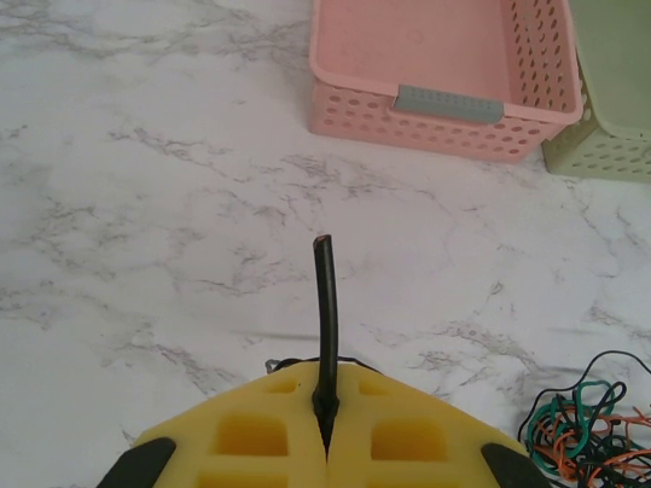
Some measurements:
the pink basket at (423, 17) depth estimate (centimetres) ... 47.9
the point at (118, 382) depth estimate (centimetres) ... 30.7
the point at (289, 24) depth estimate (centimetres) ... 45.2
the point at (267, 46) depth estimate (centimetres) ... 43.7
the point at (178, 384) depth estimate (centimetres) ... 31.2
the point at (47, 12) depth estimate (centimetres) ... 41.5
